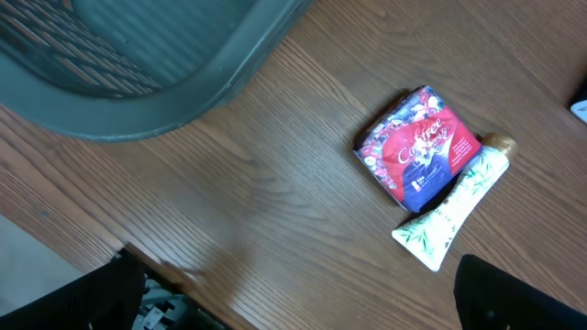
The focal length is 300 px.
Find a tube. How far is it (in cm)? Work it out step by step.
Position in the image: (426, 234)
Edge pixels: (413, 253), (510, 139)
Span in the image = √((510 − 413)² + (253 − 139)²) = 150 px
Real span ≈ 21.6 cm
Depth = focal length × real span ÷ span in the image = 300 × 21.6 ÷ 150 = 43.2 cm
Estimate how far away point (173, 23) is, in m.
0.393
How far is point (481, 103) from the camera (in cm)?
44.9
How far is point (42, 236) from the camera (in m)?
0.385
